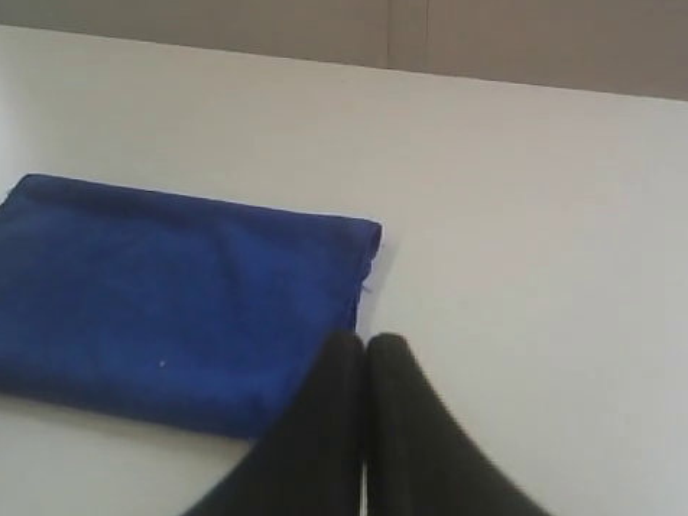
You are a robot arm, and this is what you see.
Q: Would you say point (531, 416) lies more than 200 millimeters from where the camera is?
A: yes
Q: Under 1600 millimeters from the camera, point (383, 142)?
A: yes
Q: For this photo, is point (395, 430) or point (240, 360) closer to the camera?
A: point (395, 430)
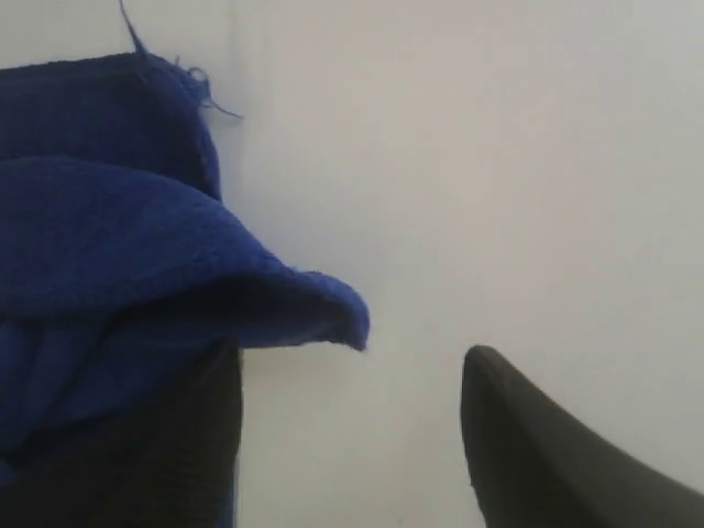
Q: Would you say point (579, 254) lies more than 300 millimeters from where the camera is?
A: no
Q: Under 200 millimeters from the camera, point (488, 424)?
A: yes
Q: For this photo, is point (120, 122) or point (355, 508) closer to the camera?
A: point (355, 508)
